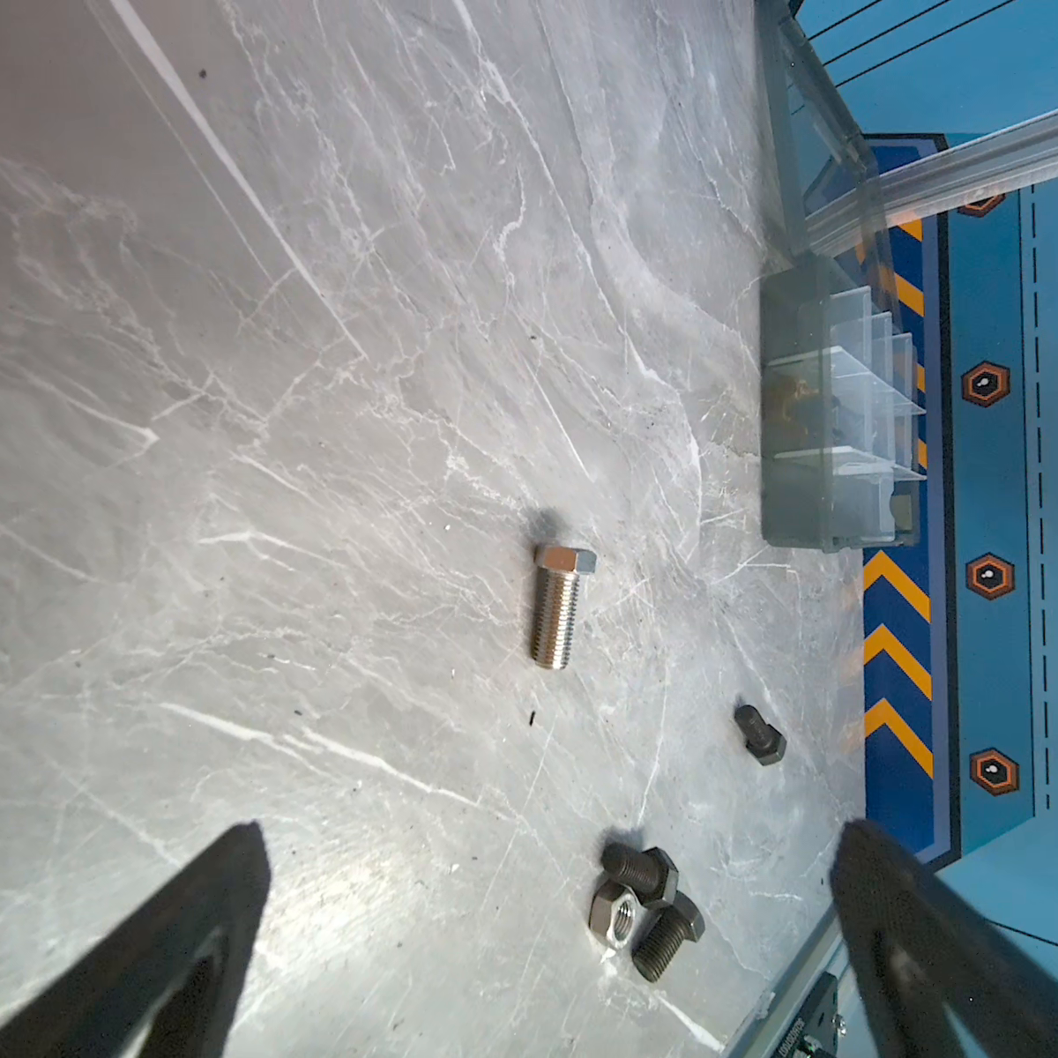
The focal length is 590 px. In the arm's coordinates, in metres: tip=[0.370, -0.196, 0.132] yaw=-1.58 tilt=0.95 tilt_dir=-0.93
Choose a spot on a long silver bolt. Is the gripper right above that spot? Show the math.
Long silver bolt: pixel (566, 563)
Where the gripper would land: (241, 722)
Offset right in the picture ≈ 0.120 m
Offset up in the picture ≈ 0.041 m
Picture right, in the arm's axes = (cos(yaw), sin(yaw)) = (cos(-1.58), sin(-1.58)) = (-0.009, -1.000)
Picture up, in the arm's axes = (-sin(yaw), cos(yaw)) = (1.000, -0.009)
Move = offset right * picture right + offset up * picture up = 0.120 * (-0.009, -1.000) + 0.041 * (1.000, -0.009) = (0.040, -0.120) m
Target = tip + move = (0.370, -0.196) + (0.040, -0.120) = (0.410, -0.316) m
Distance to move = sqrt(0.040^2 + (-0.120)^2) = 0.126 m
Lined up (within 0.02 m)? 0.126 >= 0.02, so no
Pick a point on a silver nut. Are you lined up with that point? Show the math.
Silver nut: pixel (618, 912)
Where the gripper would land: (241, 722)
Offset right in the picture ≈ 0.179 m
Offset up in the picture ≈ -0.123 m
Picture right, in the arm's axes = (cos(yaw), sin(yaw)) = (cos(-1.58), sin(-1.58)) = (-0.009, -1.000)
Picture up, in the arm's axes = (-sin(yaw), cos(yaw)) = (1.000, -0.009)
Move = offset right * picture right + offset up * picture up = 0.179 * (-0.009, -1.000) + (-0.123) * (1.000, -0.009) = (-0.125, -0.178) m
Target = tip + move = (0.370, -0.196) + (-0.125, -0.178) = (0.245, -0.374) m
Distance to move = sqrt((-0.125)^2 + (-0.178)^2) = 0.218 m
Lined up (within 0.02 m)? 0.218 >= 0.02, so no
